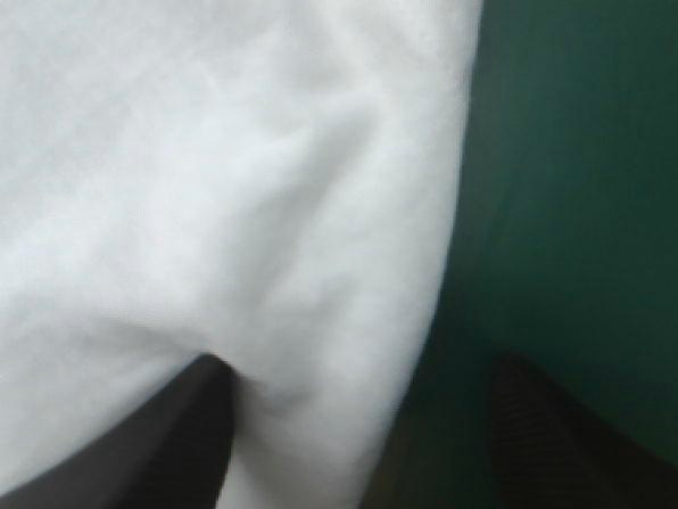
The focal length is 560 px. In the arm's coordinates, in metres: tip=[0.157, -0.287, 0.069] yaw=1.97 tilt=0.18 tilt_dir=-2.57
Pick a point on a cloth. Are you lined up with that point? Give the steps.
Cloth: at (229, 171)
Going straight down, the gripper lands at: (366, 393)
Gap right in the image ≈ -0.024 m
Gap up in the image ≈ 0.048 m
Image right, in the arm's axes = (cos(yaw), sin(yaw)) = (cos(1.97), sin(1.97)) = (-0.389, 0.921)
Image up, in the arm's axes = (-sin(yaw), cos(yaw)) = (-0.921, -0.389)
Move = gap right · image right + gap up · image up = -0.024 · (-0.389, 0.921) + 0.048 · (-0.921, -0.389) = (-0.035, -0.041) m
New position = tip + move = (0.157, -0.287) + (-0.035, -0.041) = (0.122, -0.328) m
Length of the move = √((-0.035)² + (-0.041)²) = 0.054 m
Lined up (within 0.02 m)? 0.054 ≥ 0.02, so no
